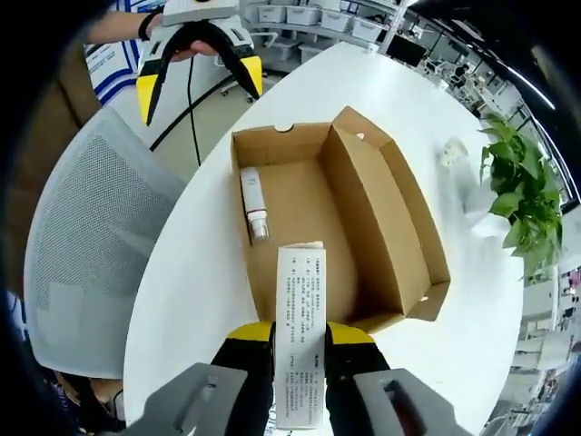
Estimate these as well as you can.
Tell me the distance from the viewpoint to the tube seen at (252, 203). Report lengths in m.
approx. 0.261 m
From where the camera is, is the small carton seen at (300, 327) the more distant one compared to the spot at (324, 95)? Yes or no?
no
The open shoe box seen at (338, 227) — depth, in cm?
approx. 29.9 cm
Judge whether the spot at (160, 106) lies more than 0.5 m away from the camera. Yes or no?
yes
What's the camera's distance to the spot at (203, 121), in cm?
approx. 133.5 cm
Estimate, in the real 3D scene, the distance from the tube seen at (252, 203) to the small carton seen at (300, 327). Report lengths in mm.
approx. 204 mm
